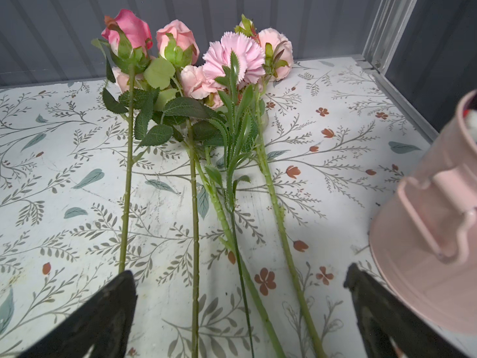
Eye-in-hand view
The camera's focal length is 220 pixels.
The axial distance from the jaws to the pink bucket at 469,239 is 17 mm.
The arm's lateral step to align the jaws with the pink bucket at 469,239 is 107 mm right.
The tool-frame vertical offset from the gripper line to the pink bucket at 469,239 comes out to 8 mm up.
